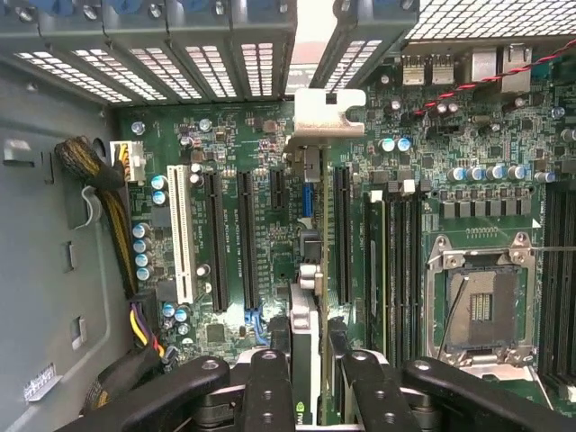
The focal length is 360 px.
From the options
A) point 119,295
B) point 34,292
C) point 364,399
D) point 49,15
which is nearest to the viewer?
point 364,399

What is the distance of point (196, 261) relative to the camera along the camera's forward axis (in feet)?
0.76

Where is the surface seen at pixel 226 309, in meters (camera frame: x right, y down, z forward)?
(-0.039, 0.058, 0.230)

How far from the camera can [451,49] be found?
198 millimetres

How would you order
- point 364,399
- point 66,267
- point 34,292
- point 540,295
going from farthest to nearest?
point 540,295
point 66,267
point 34,292
point 364,399

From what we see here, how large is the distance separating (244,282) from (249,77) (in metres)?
0.12

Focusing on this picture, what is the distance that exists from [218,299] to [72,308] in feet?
0.28

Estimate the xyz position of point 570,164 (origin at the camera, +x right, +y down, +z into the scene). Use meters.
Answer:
(0.187, -0.037, 0.231)

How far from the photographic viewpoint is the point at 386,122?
0.23 m

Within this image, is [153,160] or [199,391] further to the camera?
[153,160]

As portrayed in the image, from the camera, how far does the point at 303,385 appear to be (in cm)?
13.0

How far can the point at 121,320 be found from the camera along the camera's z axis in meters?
0.22

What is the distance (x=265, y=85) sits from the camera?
0.615 feet

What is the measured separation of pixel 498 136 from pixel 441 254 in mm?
86

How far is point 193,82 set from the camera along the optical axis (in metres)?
0.17

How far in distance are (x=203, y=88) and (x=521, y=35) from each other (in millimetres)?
172

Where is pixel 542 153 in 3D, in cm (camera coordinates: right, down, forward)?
(16.9, -4.5, 23.3)

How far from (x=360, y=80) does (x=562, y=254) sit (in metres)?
0.18

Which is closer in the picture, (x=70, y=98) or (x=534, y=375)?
(x=70, y=98)

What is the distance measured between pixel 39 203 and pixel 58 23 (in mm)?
76

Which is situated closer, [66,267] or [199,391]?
[199,391]

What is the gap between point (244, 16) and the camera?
0.372 feet

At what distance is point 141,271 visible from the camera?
8.77 inches
